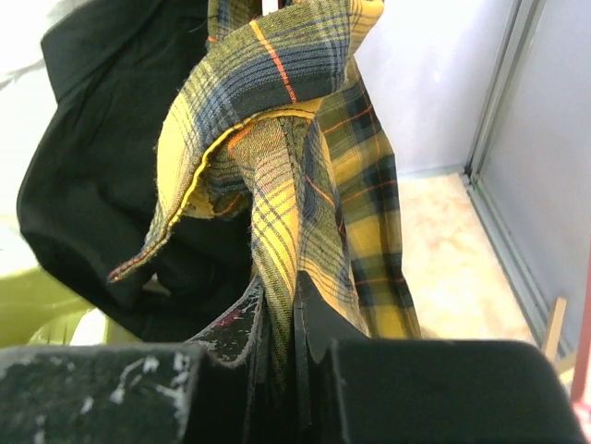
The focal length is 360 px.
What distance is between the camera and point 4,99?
29.2cm

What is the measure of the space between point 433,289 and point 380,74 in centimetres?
37.3

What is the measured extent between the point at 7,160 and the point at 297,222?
317mm

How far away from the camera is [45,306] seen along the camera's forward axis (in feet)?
2.134

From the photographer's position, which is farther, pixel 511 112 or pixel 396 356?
pixel 511 112

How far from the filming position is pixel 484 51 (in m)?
0.578

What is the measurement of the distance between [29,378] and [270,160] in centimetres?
9.8

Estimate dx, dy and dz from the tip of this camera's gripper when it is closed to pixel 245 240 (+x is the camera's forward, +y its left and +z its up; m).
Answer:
(0.340, 0.064, -0.001)

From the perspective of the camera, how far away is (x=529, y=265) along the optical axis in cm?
61.6

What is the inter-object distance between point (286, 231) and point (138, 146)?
0.810 ft

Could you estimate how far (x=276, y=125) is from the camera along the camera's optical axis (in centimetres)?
12.6

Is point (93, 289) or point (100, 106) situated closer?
point (100, 106)

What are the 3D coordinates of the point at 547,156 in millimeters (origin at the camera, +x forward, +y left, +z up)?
(540, -380, 103)

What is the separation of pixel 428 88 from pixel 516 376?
67.9 cm

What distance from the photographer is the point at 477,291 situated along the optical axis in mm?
600

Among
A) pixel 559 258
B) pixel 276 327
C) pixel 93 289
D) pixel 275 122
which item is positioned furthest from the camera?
pixel 559 258

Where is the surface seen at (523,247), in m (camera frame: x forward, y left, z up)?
(0.632, -0.402, -0.039)

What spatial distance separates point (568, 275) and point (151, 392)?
656 mm

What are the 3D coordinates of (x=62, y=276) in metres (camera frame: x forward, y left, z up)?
(0.289, 0.188, -0.041)

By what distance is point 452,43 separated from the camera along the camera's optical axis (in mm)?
564

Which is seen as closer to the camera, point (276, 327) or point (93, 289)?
point (276, 327)

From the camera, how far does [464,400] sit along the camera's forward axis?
3.1 centimetres

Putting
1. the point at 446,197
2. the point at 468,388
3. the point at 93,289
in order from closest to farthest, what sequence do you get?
the point at 468,388
the point at 93,289
the point at 446,197

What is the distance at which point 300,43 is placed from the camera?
0.125 meters

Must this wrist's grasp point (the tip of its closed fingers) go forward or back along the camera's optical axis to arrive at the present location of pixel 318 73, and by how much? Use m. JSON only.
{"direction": "back", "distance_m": 0.022}

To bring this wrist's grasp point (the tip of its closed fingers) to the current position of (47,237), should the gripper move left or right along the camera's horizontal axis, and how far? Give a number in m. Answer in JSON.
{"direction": "left", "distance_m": 0.181}

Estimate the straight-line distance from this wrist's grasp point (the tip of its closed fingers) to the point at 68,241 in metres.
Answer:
0.214
